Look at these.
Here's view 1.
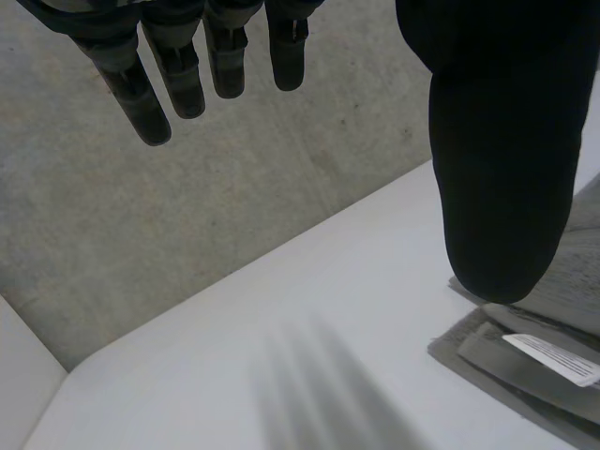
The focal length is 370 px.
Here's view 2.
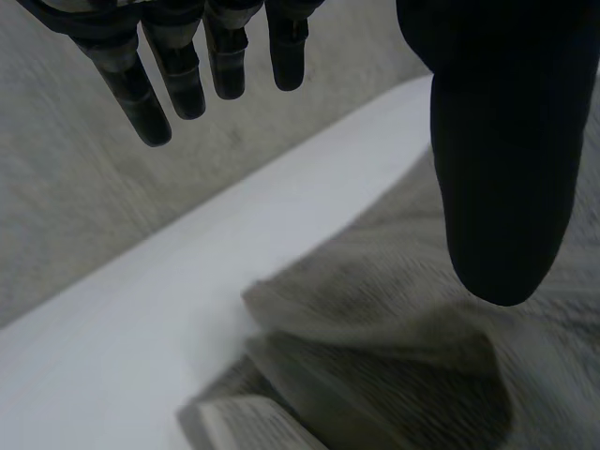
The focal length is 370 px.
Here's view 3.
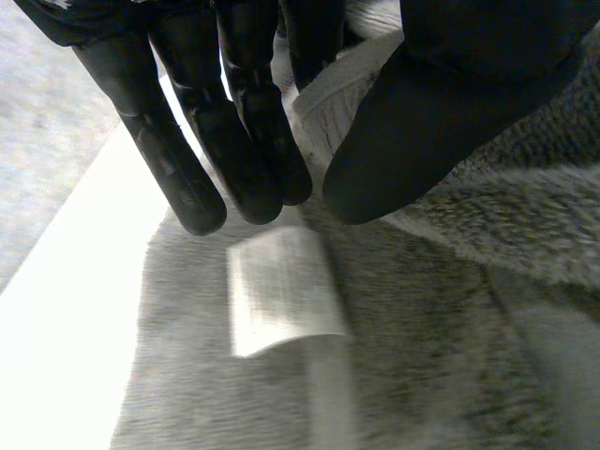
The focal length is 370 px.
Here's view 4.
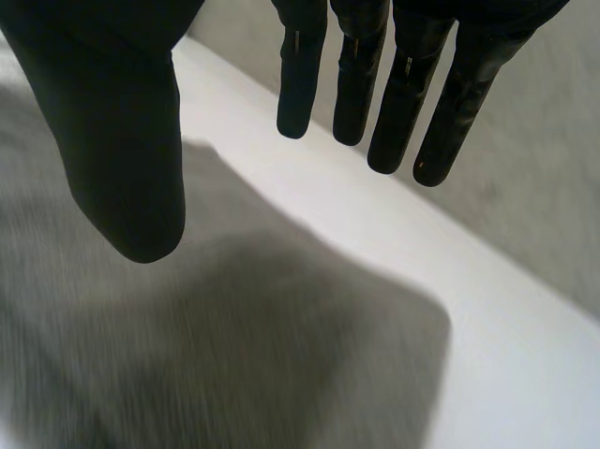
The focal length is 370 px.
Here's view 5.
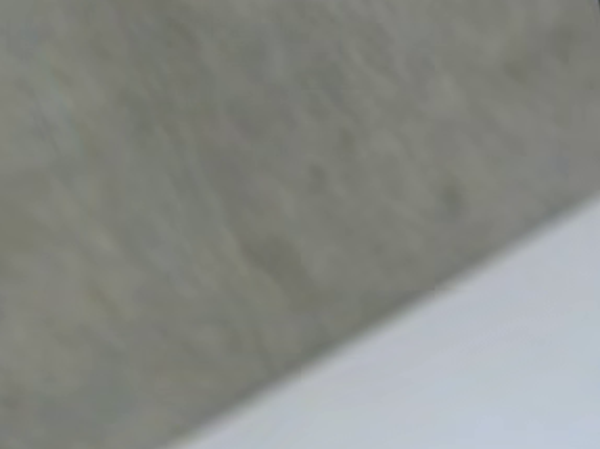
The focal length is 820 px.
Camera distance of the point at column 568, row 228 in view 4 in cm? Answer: 55.2 cm
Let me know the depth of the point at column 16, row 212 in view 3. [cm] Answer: 56.6 cm
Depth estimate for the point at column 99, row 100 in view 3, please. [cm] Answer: 74.6 cm
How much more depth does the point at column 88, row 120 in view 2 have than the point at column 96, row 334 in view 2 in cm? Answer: 18.0 cm
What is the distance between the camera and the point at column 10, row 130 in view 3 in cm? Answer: 59.2 cm
